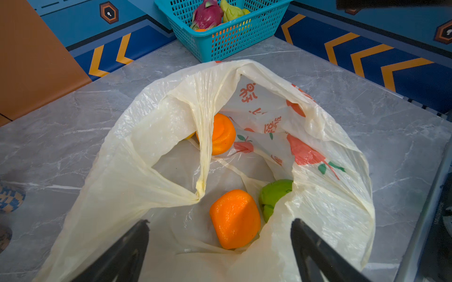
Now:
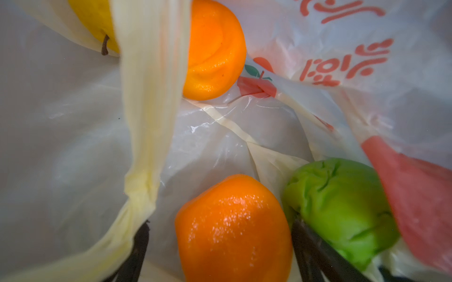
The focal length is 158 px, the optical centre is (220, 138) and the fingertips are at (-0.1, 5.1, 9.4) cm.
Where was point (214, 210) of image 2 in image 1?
[225, 201]
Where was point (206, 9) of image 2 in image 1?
[216, 117]
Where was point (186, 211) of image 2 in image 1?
[216, 205]
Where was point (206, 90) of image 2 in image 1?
[218, 150]
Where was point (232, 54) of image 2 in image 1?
[228, 134]
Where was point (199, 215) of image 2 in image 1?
[219, 203]
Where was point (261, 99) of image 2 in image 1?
[247, 153]
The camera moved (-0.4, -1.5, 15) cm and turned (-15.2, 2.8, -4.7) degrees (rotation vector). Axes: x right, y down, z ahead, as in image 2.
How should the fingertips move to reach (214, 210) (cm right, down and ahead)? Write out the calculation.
In image 1: (225, 201)
Lens distortion: small
With the camera's turn undone = (225, 201) rotated by (15.2, -2.8, 4.7) degrees = (214, 156)
Shift in y = 156 - 210 = -54 px
Pixels from centre = 156 - 138 = 18 px
Depth = (focal length * move down - pixels from centre * move ahead) / shift = (158 * (-1.5) - 18 * 15) / (-54) = (-237 - 270) / (-54) = -507 / (-54) = 9.4 cm
Right of the camera: about -0.3 cm
Down from the camera: about 4.0 cm
Offset = (right, down, depth) - fingertips = (-0.3, 4.0, 9.4) - (-0.1, 5.1, 9.4) = (-0.2, -1.1, 0.0) cm
Between the fingers? yes
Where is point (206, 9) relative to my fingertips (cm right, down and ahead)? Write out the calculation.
In image 1: (216, 117)
Lens distortion: small
With the camera's turn undone = (216, 117) rotated by (15.2, -2.8, 4.7) degrees = (211, 71)
Shift in y = 71 - 9 = 62 px
Pixels from centre = 71 - 138 = -67 px
Depth = (focal length * move down - pixels from centre * move ahead) / shift = (158 * (-1.5) - (-67) * 15) / 62 = (-237 - (-1005)) / 62 = 768 / 62 = 12.4 cm
Right of the camera: about -1.1 cm
Down from the camera: about -9.4 cm
Offset = (right, down, depth) - fingertips = (-1.1, -9.4, 12.4) - (-0.1, 5.1, 9.4) = (-1.0, -14.5, 3.0) cm
Between the fingers? no
